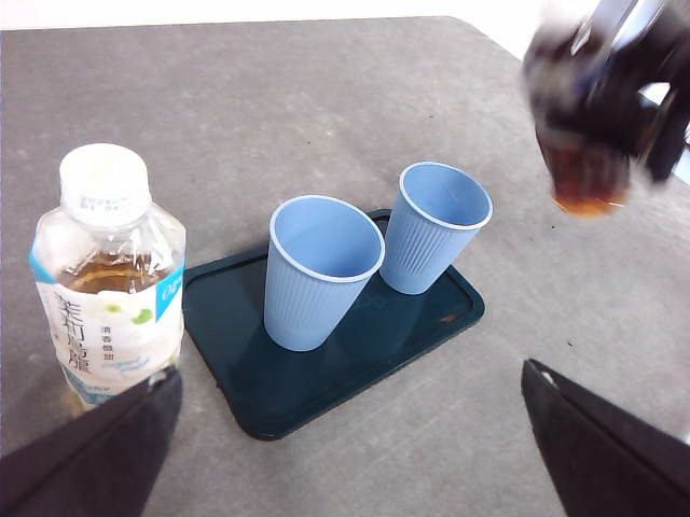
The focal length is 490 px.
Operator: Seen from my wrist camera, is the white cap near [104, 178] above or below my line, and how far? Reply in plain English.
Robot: On the wrist cam picture, the white cap near [104, 178] is away from where the fingers aim, vertically, by 3.5 cm up.
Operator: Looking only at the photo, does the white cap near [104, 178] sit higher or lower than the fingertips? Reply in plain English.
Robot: The white cap near [104, 178] is higher in the photo.
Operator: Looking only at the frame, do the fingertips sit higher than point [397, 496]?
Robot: Yes.
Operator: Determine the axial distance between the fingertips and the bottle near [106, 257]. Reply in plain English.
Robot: In the pointing direction, the distance still to close between the jaws and the bottle near [106, 257] is 8.3 cm.
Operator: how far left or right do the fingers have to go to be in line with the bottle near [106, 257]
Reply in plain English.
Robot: To line the gripper up with the bottle near [106, 257], it needs to move 10.2 cm to the left.
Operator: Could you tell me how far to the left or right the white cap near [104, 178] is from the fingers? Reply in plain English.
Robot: To line the gripper up with the white cap near [104, 178], it needs to move 9.4 cm to the left.
